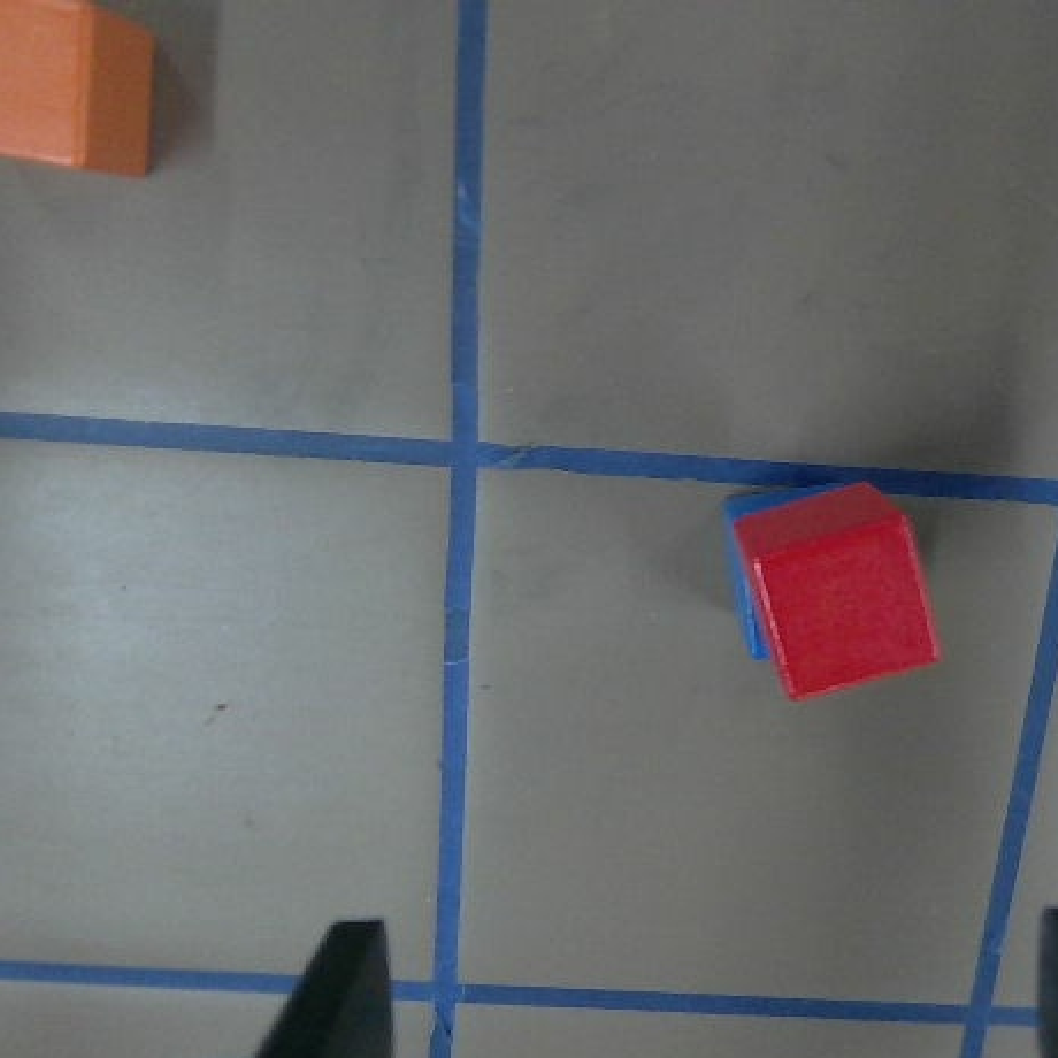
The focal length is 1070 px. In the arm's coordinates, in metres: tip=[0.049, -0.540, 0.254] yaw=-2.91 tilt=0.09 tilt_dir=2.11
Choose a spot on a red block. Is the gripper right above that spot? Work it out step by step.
Red block: at (831, 557)
Going straight down, the gripper lands at: (640, 567)
Offset right in the picture ≈ 0.054 m
Offset up in the picture ≈ 0.022 m
Picture right, in the arm's axes = (cos(yaw), sin(yaw)) = (cos(-2.91), sin(-2.91)) = (-0.973, -0.230)
Picture up, in the arm's axes = (-sin(yaw), cos(yaw)) = (0.230, -0.973)
Move = offset right · picture right + offset up · picture up = 0.054 · (-0.973, -0.230) + 0.022 · (0.230, -0.973) = (-0.047, -0.034) m
Goal = tip + move = (0.049, -0.540) + (-0.047, -0.034) = (0.002, -0.574) m
Distance to move = √((-0.047)² + (-0.034)²) = 0.058 m
Lined up (within 0.02 m)? 0.058 ≥ 0.02, so no
